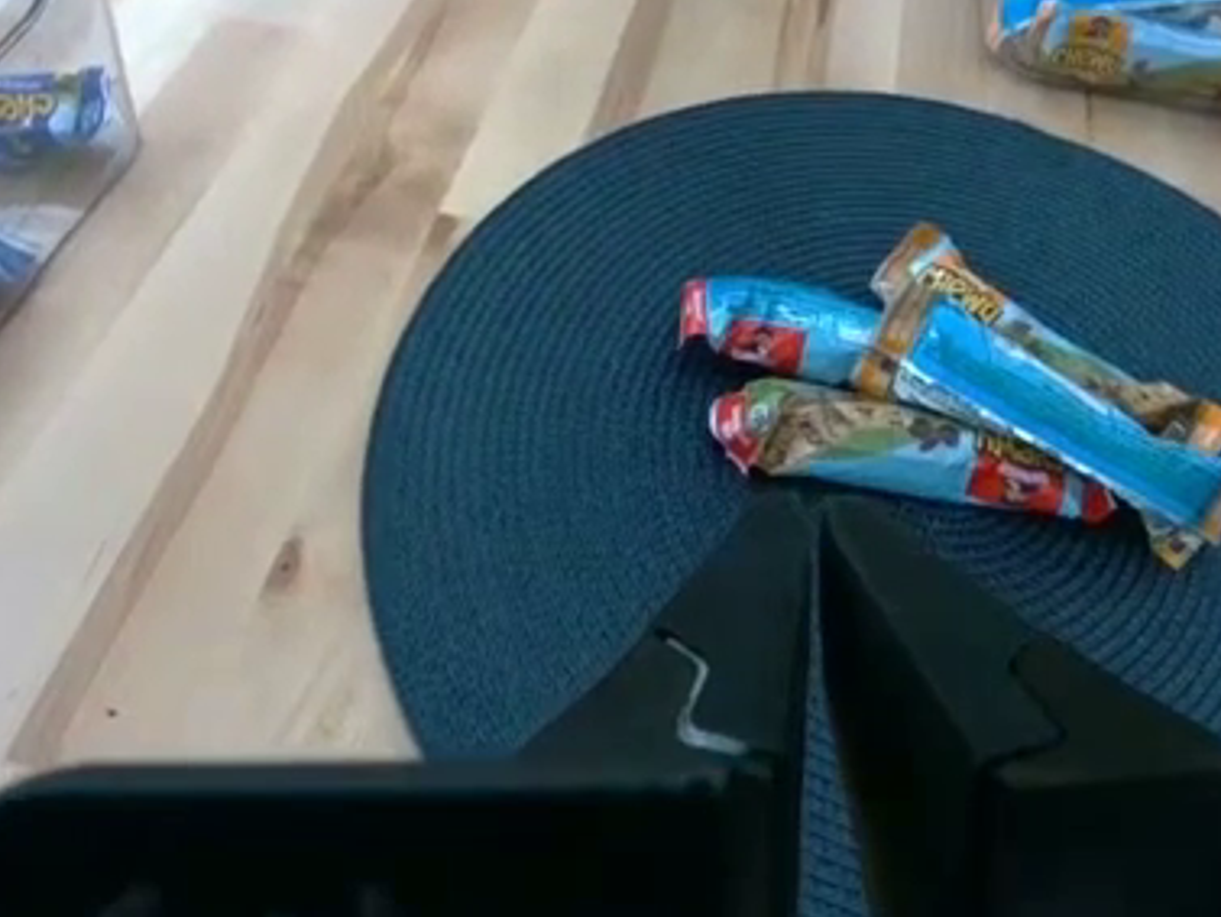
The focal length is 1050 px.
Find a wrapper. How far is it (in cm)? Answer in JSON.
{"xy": [795, 429], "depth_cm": 33.7}
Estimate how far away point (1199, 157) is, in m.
0.488
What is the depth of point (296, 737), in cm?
28.1
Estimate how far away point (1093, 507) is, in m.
0.338
